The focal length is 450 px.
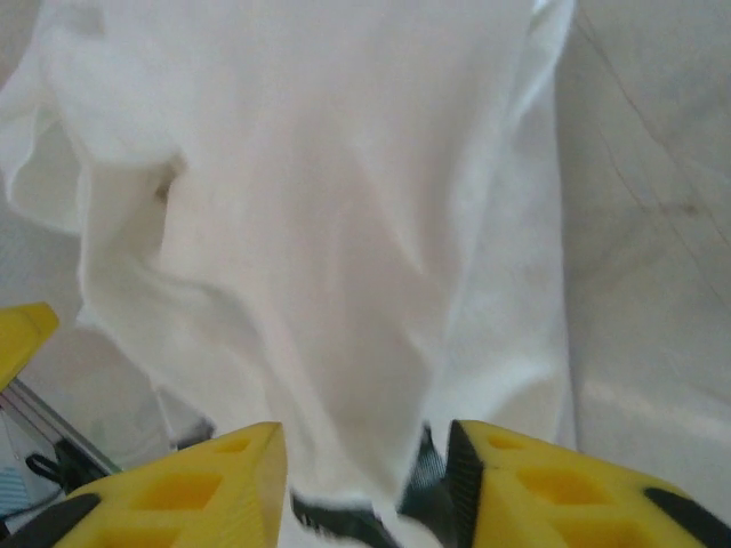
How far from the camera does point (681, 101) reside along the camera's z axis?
97mm

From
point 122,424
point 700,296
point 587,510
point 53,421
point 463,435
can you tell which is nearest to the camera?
point 587,510

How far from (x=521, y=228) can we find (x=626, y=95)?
0.038 meters

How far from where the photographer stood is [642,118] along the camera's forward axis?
10.1 centimetres

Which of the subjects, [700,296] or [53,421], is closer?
[700,296]

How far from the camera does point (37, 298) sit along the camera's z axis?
0.383 m

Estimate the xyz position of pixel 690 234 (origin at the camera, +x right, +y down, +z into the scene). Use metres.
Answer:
(0.076, -0.009, 0.102)

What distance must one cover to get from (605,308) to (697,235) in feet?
0.088

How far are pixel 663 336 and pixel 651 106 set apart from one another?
5.5cm

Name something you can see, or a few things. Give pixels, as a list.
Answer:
- shirt (343, 228)

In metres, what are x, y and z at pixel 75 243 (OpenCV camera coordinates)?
(-0.193, -0.022, 0.302)

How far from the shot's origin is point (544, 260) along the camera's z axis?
12.0 centimetres

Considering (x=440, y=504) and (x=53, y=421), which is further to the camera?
(x=53, y=421)

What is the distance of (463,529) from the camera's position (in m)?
0.083

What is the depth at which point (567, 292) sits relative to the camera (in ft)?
0.399

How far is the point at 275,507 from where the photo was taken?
0.086 metres

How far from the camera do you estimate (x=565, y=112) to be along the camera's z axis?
0.110 m

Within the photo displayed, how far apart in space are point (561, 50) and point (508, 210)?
4.0 centimetres
